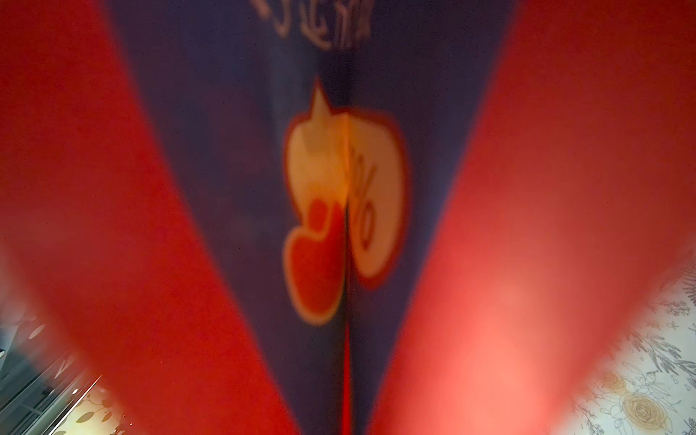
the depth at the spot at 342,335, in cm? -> About 10.1 cm.
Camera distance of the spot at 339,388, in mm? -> About 82 mm.
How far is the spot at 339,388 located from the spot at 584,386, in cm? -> About 6.4 cm.
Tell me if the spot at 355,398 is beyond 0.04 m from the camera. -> Yes.
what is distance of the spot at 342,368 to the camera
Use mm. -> About 88 mm.
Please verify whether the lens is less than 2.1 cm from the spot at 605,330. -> No.
